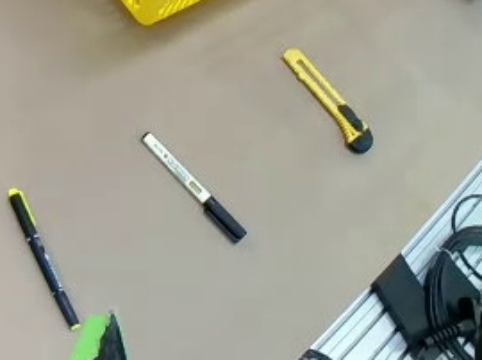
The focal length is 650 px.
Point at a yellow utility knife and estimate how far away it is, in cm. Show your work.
Pixel: (359, 139)
Edges: (292, 48), (367, 150)
Apparent size = sqrt((367 - 292)^2 + (150 - 48)^2) = 127 px
Physical size: about 14.5 cm
Depth = focal length * physical size / apparent size = 650 * 14.5 / 127 = 74.2 cm
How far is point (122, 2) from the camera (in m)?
0.688
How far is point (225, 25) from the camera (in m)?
0.730
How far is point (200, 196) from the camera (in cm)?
61.1
